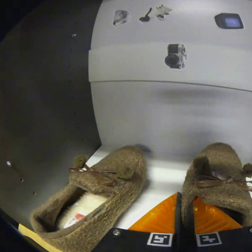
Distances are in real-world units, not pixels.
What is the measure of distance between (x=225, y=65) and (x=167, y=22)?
0.122 meters

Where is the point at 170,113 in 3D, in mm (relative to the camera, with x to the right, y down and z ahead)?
(72, -24, 237)

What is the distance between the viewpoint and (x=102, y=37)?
0.224 metres

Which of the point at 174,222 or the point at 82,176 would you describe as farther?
the point at 82,176

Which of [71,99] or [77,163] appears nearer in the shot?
[77,163]

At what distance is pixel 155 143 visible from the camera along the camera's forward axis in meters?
0.277

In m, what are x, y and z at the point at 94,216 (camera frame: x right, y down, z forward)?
(-0.038, 0.088, 0.108)

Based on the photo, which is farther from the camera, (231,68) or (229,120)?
(229,120)

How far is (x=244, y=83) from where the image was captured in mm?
161

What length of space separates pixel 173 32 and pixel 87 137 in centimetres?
26.1

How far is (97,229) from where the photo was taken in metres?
0.109

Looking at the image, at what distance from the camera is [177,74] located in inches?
8.01

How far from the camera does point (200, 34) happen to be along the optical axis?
0.161 meters

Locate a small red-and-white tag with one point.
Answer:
(74,220)

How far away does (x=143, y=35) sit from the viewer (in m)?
0.198

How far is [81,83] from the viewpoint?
10.03 inches

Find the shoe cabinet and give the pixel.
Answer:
(39, 113)

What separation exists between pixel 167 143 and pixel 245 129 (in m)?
0.148

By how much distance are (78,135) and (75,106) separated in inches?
2.33
